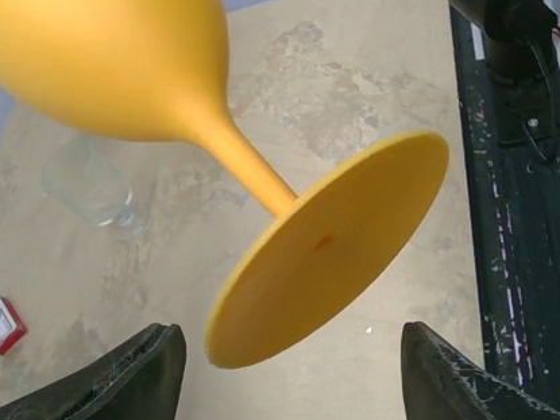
I'd like to know the distance between the point at x=204, y=27 and the point at x=313, y=214. Use m. Return JSON.
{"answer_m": 0.07}
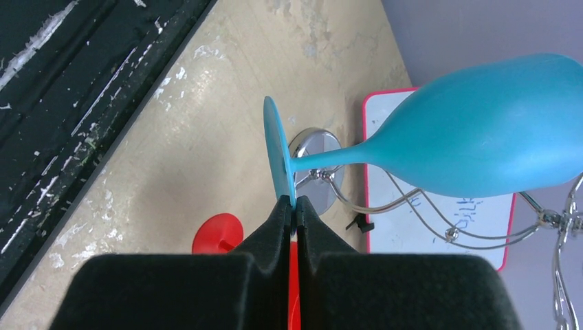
I'd like to know the distance between the point at x=196, y=205 and the point at x=101, y=67. Use m. Return JSON.
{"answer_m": 0.17}
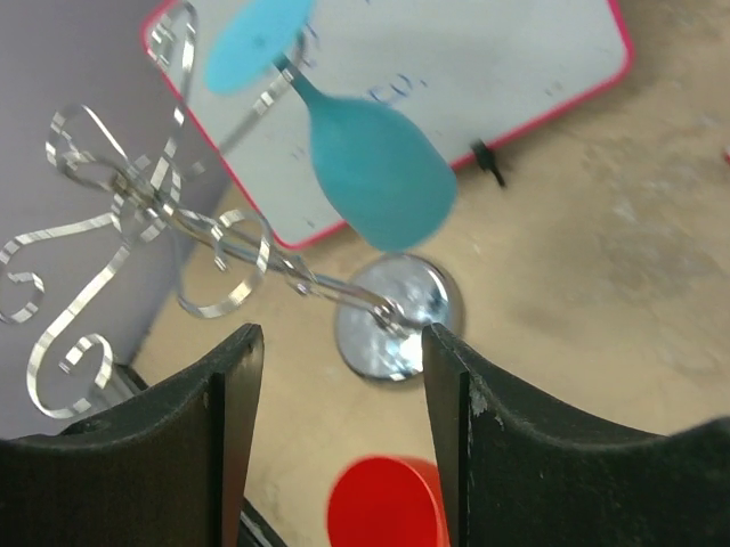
I'd like to know the distance between the point at x=452, y=72 and the point at x=26, y=228. Use m. Return JSON.
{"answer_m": 0.56}
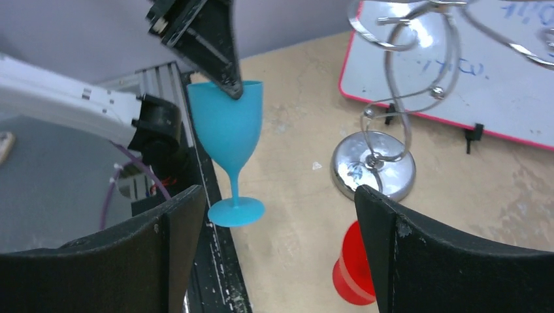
I'd like to know the distance between the point at x=234, y=88 and the point at x=515, y=168. Use m. Return JSON.
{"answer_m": 0.51}
